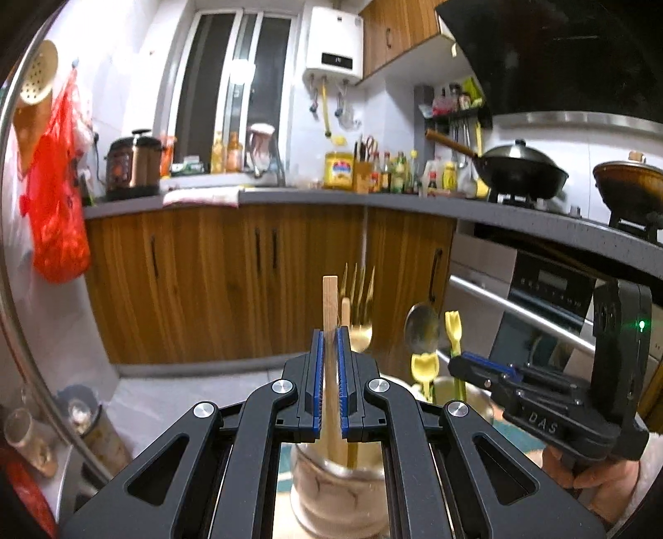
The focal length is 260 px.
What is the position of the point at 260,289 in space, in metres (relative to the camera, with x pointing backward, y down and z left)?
(-0.956, 0.058, 0.277)

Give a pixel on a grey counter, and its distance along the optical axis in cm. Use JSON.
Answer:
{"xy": [373, 199], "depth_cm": 91.2}

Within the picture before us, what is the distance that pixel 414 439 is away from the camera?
5.4 centimetres

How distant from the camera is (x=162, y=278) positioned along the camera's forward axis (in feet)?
2.61

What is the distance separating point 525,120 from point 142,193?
159.9cm

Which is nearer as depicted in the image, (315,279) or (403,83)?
(315,279)

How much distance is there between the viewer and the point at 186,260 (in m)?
0.82

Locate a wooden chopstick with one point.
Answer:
(330, 302)

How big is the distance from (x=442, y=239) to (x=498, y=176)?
296 mm

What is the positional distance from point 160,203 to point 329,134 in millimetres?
1050

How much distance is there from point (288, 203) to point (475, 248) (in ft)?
2.12

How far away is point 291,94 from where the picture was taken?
1290 mm

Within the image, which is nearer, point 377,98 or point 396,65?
point 396,65

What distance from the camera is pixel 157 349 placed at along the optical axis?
85.7cm

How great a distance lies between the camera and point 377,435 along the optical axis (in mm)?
65

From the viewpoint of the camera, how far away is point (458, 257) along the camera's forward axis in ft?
1.93

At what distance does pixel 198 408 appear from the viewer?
0.201 ft

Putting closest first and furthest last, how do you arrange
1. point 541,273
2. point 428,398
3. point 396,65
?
point 428,398, point 541,273, point 396,65

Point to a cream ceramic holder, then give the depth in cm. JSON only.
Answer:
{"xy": [338, 493], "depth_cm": 10.2}

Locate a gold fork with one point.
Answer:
(359,314)

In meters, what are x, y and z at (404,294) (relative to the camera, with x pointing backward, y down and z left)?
(-0.822, 0.067, -0.237)
